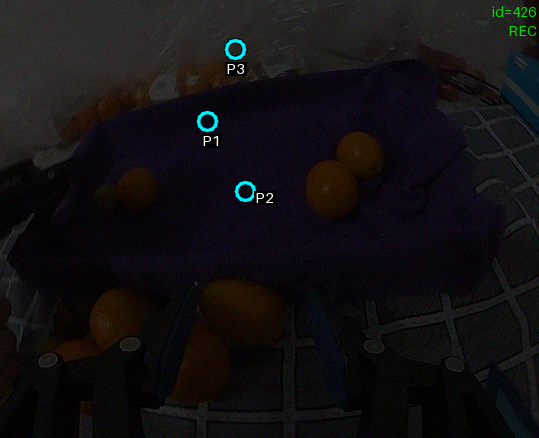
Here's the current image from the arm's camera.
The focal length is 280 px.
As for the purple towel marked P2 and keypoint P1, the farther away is keypoint P1.
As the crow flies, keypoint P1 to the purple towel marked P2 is 4.8 in.
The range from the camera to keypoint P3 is 13.1 in.
